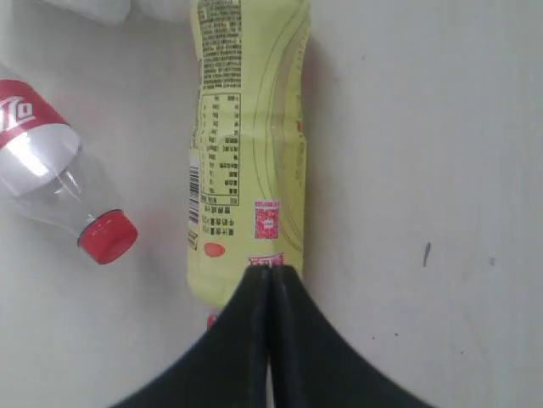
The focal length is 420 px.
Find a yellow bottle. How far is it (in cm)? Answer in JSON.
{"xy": [248, 146], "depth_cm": 19.8}
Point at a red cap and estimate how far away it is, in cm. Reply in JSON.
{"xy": [112, 234], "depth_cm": 25.4}
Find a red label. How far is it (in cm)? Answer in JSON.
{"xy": [25, 110], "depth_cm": 26.5}
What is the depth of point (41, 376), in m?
0.329
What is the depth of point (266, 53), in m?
0.197
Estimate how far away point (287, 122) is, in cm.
20.7
